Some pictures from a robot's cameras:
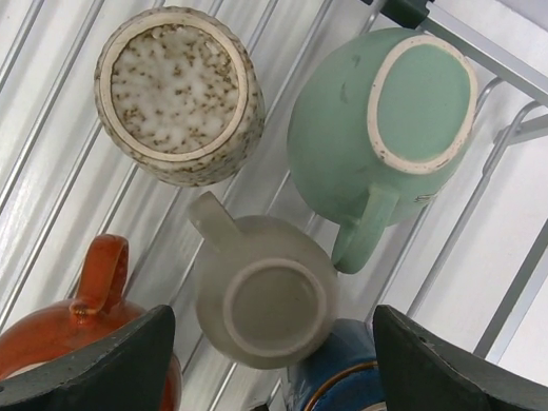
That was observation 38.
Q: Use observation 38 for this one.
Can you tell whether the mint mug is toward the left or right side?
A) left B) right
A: B)
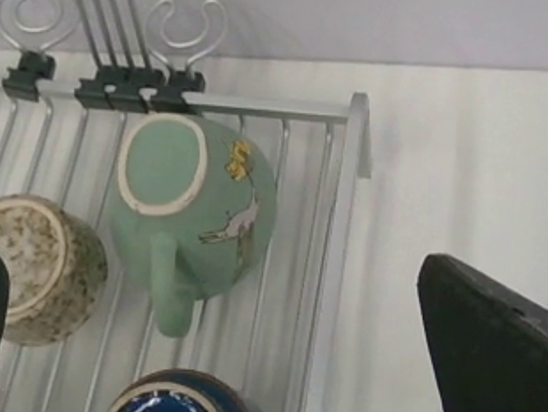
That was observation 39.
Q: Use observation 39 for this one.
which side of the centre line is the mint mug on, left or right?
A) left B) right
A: A)
